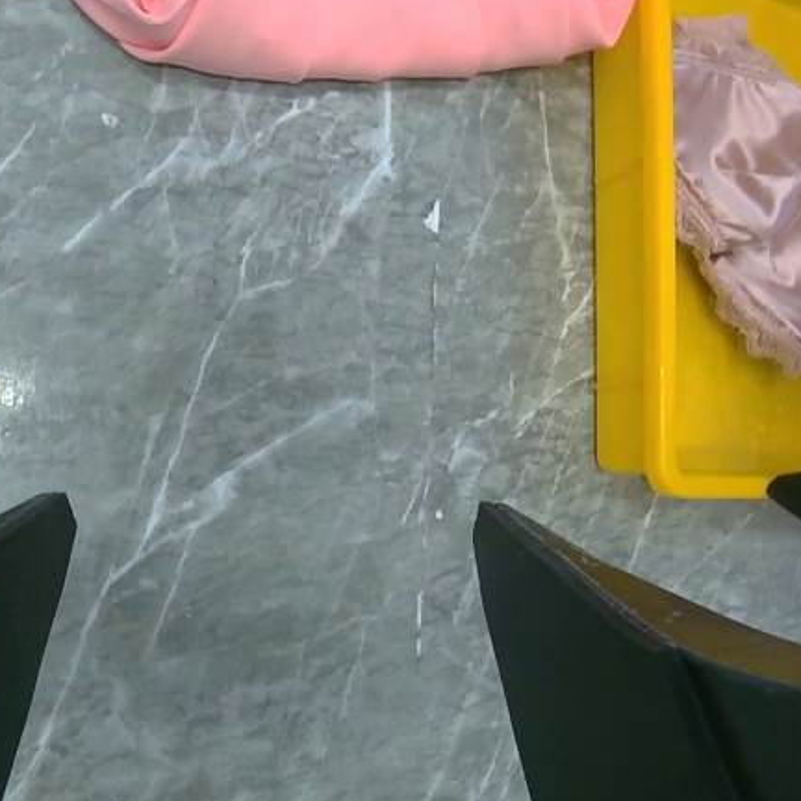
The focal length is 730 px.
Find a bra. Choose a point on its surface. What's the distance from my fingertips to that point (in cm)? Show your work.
Where the fingertips would meet: at (270, 515), depth: about 14.9 cm
Bra: at (790, 238), depth: about 45.9 cm
Forward = object depth - fingertip depth = 45.9 - 14.9 = 31.0 cm
Right of the fingertips: about 32.0 cm
Down from the fingertips: about -14.0 cm
Total distance = sqrt(forward^2 + right^2 + down^2) = sqrt(31.0^2 + 32.0^2 + (-14.0)^2) = 46.7 cm
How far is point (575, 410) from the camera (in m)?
0.430
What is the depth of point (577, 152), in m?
0.443
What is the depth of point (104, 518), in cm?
32.6
